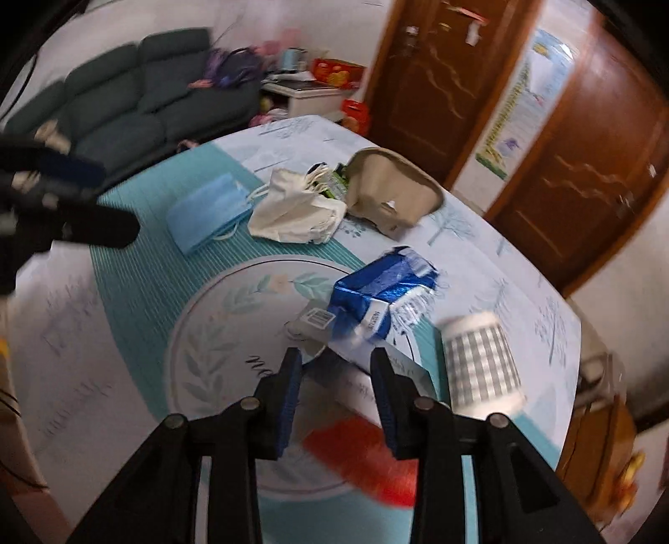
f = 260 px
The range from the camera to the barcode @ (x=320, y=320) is 154 mm.
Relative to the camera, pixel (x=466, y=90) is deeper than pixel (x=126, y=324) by 1029 mm.
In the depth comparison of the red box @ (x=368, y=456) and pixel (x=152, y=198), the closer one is the red box @ (x=368, y=456).
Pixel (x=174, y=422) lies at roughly 62 mm from the camera.
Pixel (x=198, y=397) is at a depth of 152 mm.
